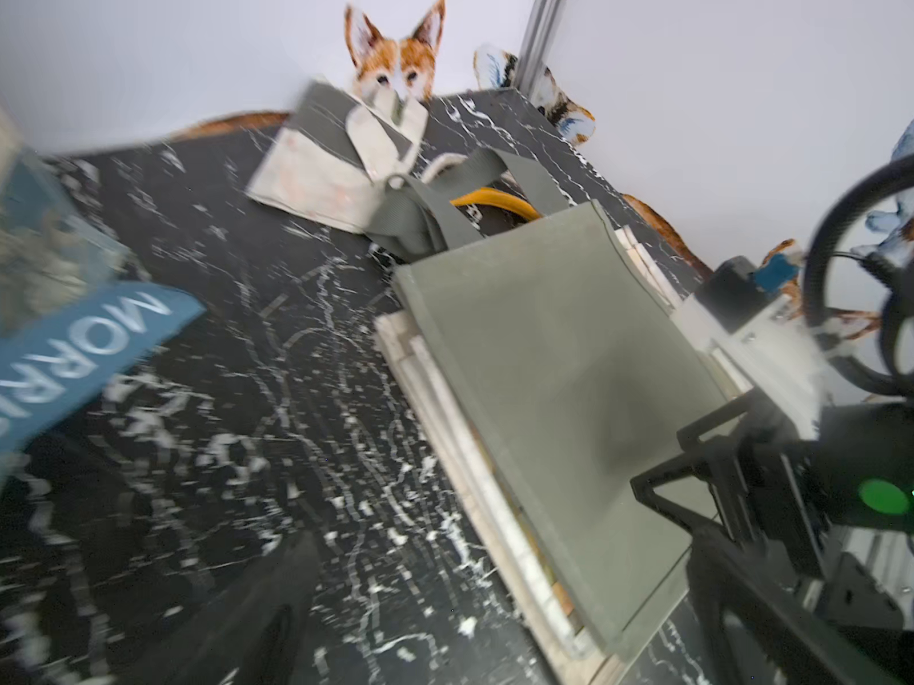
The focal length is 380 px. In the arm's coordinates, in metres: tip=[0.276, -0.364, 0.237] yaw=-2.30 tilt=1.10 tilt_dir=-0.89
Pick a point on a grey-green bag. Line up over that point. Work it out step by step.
Grey-green bag: at (572, 369)
Going straight down, the gripper lands at: (410, 593)
Error right in the image ≈ 0.117 m
Error up in the image ≈ 0.161 m
Image right, in the arm's axes = (cos(yaw), sin(yaw)) = (cos(-2.30), sin(-2.30)) = (-0.666, -0.746)
Image up, in the arm's axes = (-sin(yaw), cos(yaw)) = (0.746, -0.666)
Move = error right × image right + error up × image up = 0.117 × (-0.666, -0.746) + 0.161 × (0.746, -0.666) = (0.042, -0.195) m
New position = tip + move = (0.276, -0.364) + (0.042, -0.195) = (0.318, -0.559) m
Distance to move = √(0.042² + (-0.195)²) = 0.199 m
Lined up already (within 0.02 m)? 0.199 ≥ 0.02, so no
